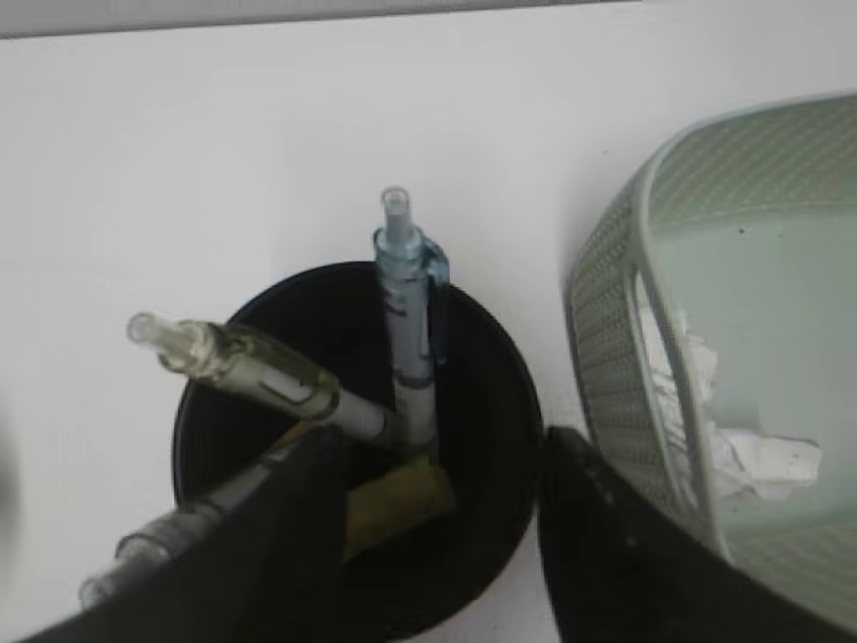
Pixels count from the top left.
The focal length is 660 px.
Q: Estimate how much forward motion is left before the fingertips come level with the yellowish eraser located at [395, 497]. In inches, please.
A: Depth-wise, along the approach, the yellowish eraser located at [395, 497] lies in front of the fingers by 2.2 inches.
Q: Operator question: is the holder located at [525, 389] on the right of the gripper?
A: Yes.
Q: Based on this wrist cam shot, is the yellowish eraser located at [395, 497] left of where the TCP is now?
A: Yes.
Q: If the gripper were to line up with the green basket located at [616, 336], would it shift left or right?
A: With the gripper as reference, the green basket located at [616, 336] sits to the right.
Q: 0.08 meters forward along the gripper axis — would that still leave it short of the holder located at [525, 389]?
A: No.
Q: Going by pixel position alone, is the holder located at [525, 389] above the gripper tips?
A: Yes.
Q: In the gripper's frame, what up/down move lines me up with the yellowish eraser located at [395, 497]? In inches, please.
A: The up/down offset of the yellowish eraser located at [395, 497] from the tool axis, in the end effector's frame, is 1.7 inches down.
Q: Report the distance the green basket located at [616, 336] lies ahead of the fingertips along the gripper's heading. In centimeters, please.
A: Depth-wise, along the approach, the green basket located at [616, 336] lies in front of the fingers by 9.0 centimeters.
